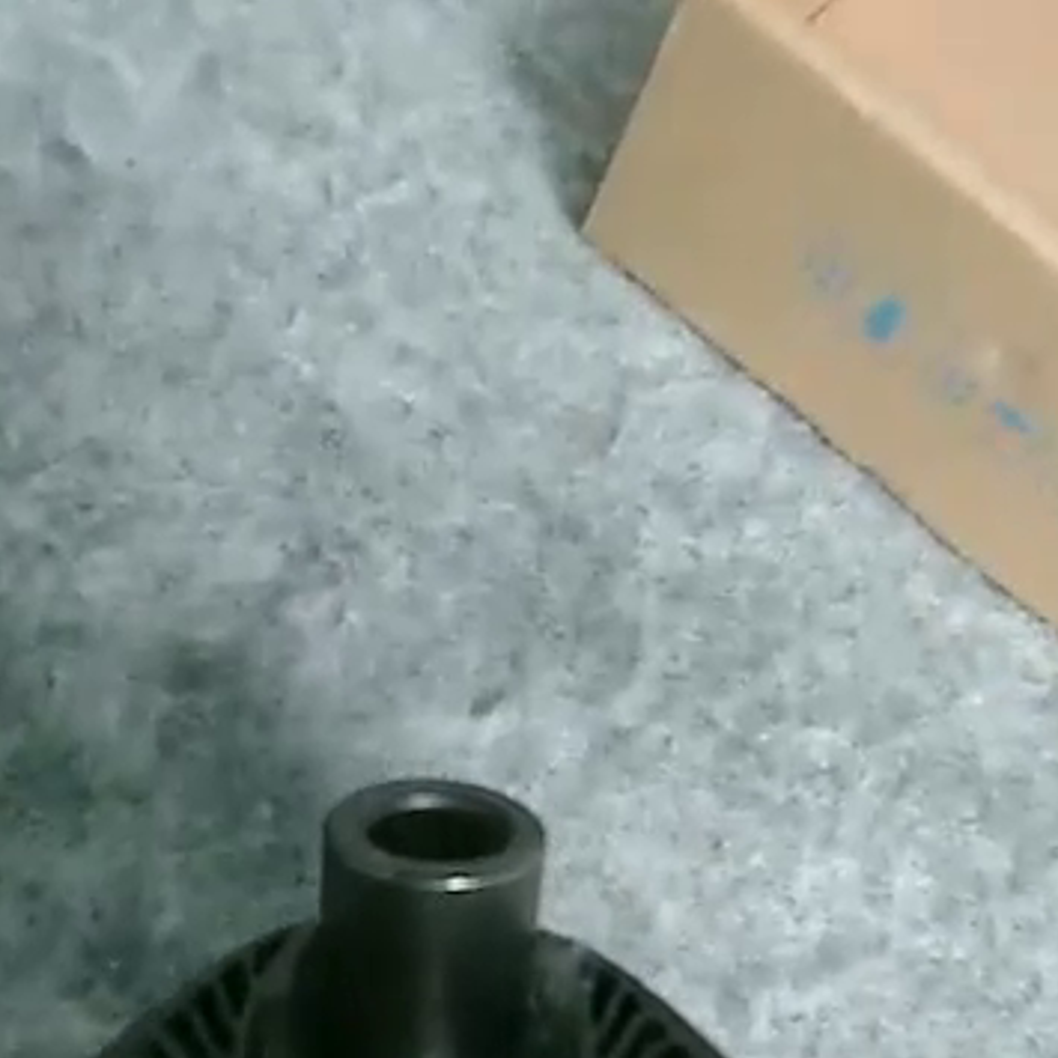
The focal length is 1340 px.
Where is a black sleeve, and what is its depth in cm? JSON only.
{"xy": [433, 895], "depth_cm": 10.8}
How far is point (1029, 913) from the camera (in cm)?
18.8
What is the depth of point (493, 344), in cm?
20.2
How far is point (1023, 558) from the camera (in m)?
0.202
